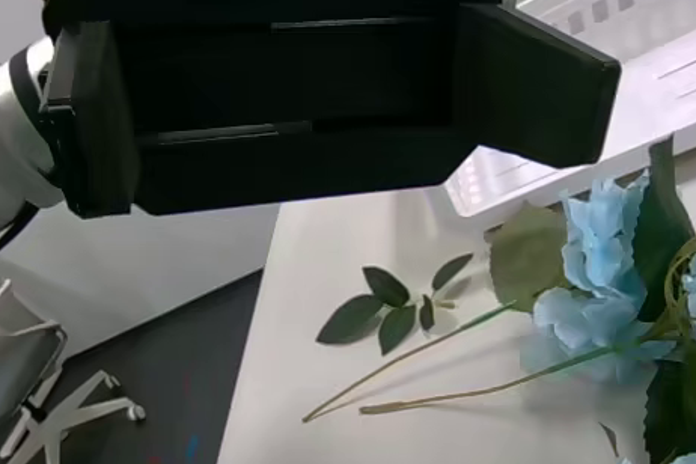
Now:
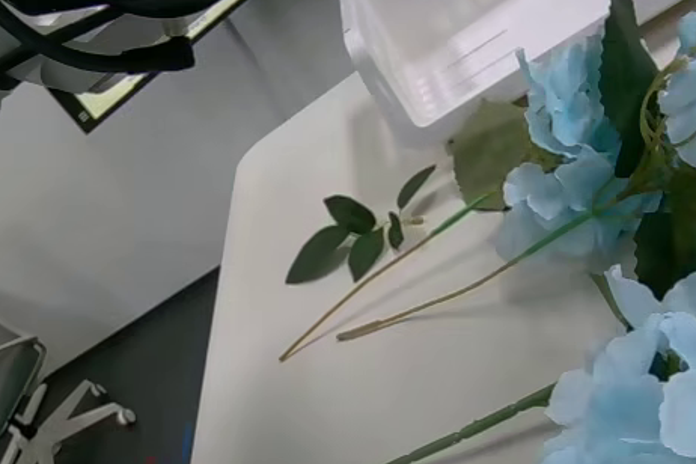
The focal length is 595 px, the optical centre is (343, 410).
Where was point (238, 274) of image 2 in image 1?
[271, 322]
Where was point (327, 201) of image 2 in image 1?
[365, 269]
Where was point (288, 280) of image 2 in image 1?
[318, 340]
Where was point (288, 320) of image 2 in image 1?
[315, 380]
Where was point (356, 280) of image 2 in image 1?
[384, 354]
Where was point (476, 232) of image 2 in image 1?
[504, 330]
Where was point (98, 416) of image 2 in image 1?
[109, 408]
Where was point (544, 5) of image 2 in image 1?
hidden
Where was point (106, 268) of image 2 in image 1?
[136, 264]
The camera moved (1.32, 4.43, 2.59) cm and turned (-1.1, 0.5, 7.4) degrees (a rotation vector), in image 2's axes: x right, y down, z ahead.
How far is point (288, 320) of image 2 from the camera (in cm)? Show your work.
In image 1: (315, 380)
Lens distortion: small
With the camera's turn undone = (315, 380) rotated by (1.1, -0.5, -7.4) degrees = (305, 373)
Parallax in y = 373 − 320 = 53 px
Pixels from centre = 373 − 410 = -37 px
Depth = (focal length × move down − pixels from centre × move ahead) / parallax = (595 × 4.43 − (-37) × 2.59) / 53 = (2635.85 − (-95.83)) / 53 = 2731.68 / 53 = 51.5 cm
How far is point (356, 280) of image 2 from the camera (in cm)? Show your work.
In image 1: (384, 354)
Lens distortion: small
With the camera's turn undone = (384, 354) rotated by (1.1, -0.5, -7.4) degrees = (371, 338)
Parallax in y = 338 − 280 = 58 px
Pixels from centre = 338 − 410 = -72 px
Depth = (focal length × move down − pixels from centre × move ahead) / parallax = (595 × 4.43 − (-72) × 2.59) / 58 = (2635.85 − (-186.48)) / 58 = 2822.33 / 58 = 48.7 cm
